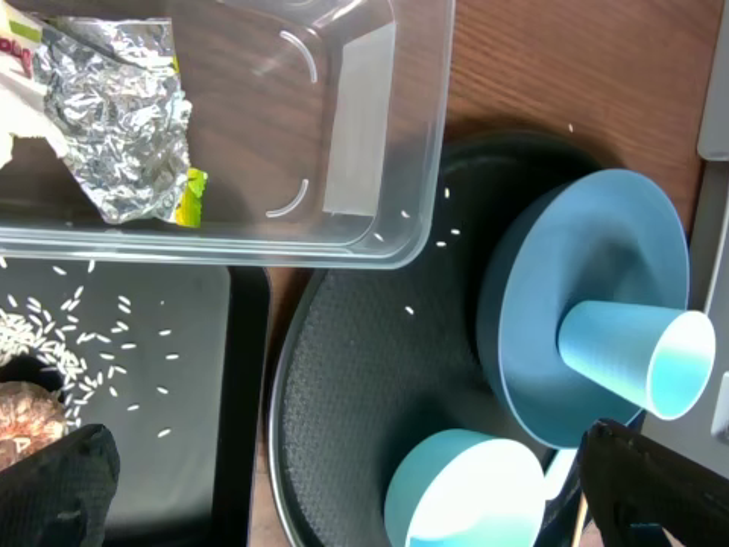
(1) Report the depth value at the spot at pixel x=582, y=389. Give it in cm. Digits only.
Solution: 40.5
(2) How much greater is the camera distance to the spot at pixel x=214, y=87 than to the spot at pixel x=310, y=248? Give it in cm. Digits only.
Solution: 6.0
(3) How far back from the lens is the spot at pixel x=66, y=350? Give it in cm. Digits only.
Solution: 23.2
(4) Which is nearer to us in this shot, the spot at pixel x=649, y=356 or the spot at pixel x=439, y=126?
Solution: spot at pixel x=439, y=126
(5) distance camera the spot at pixel x=158, y=371
Give it in cm. Digits only.
Solution: 25.6
